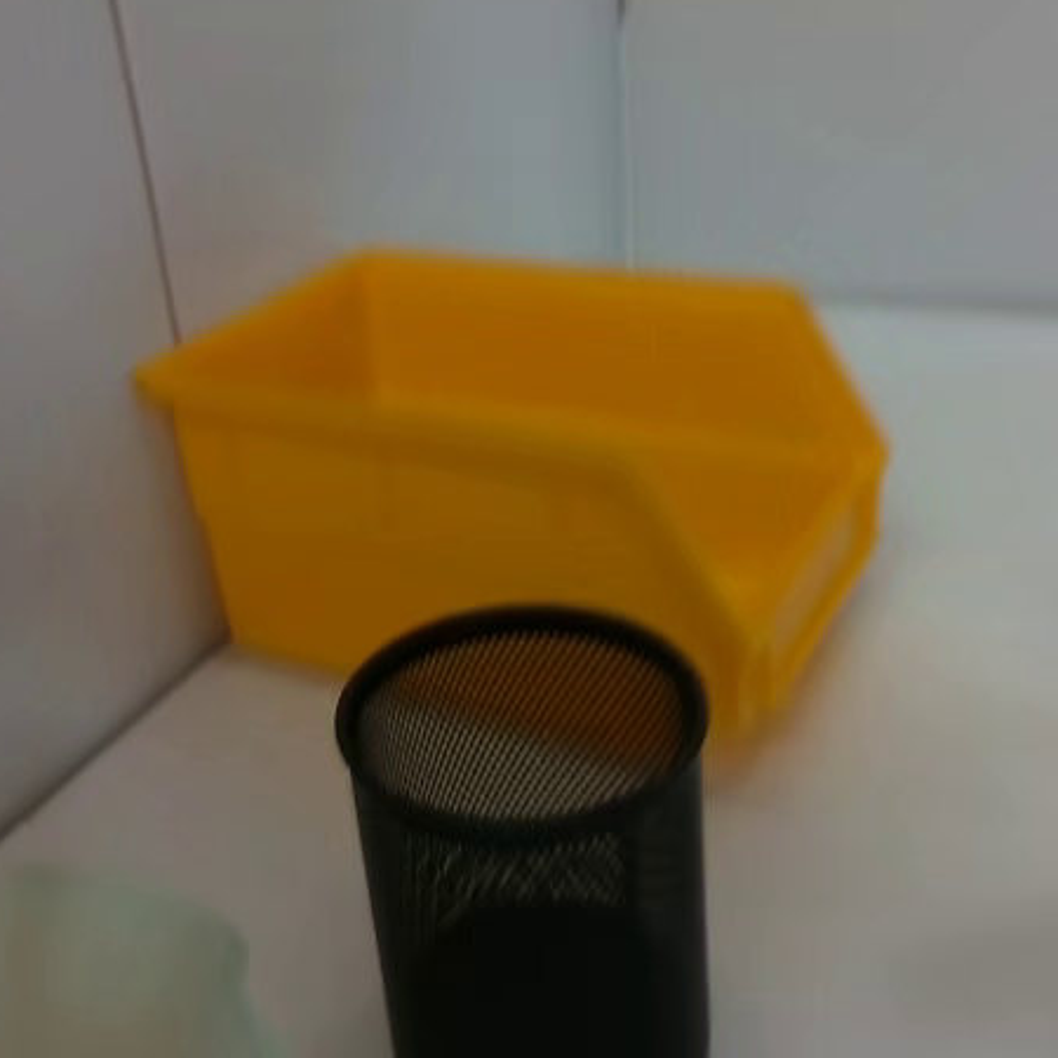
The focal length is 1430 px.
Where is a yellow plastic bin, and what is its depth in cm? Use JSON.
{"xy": [424, 436], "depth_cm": 43.3}
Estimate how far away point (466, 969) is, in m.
0.309
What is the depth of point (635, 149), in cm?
82.8
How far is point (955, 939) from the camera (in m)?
0.382
